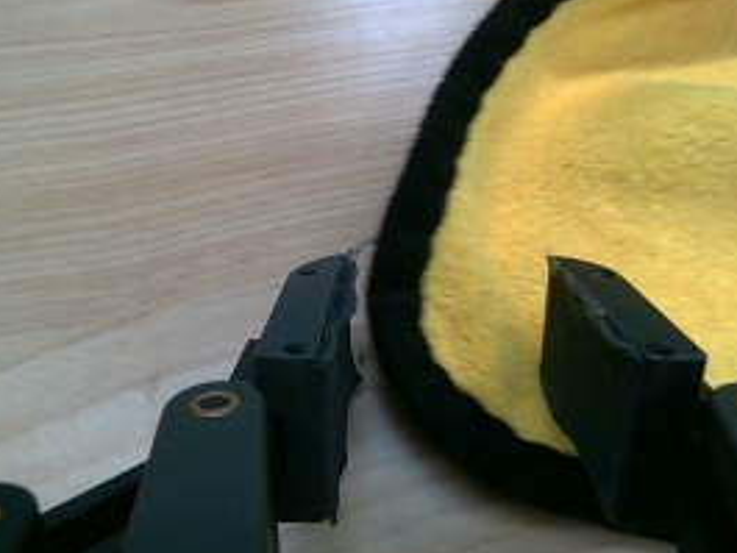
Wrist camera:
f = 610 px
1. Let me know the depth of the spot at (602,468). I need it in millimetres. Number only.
75
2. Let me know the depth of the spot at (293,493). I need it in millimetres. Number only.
75
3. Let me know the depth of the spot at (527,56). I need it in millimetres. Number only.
138
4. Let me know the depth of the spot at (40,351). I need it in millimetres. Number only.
116
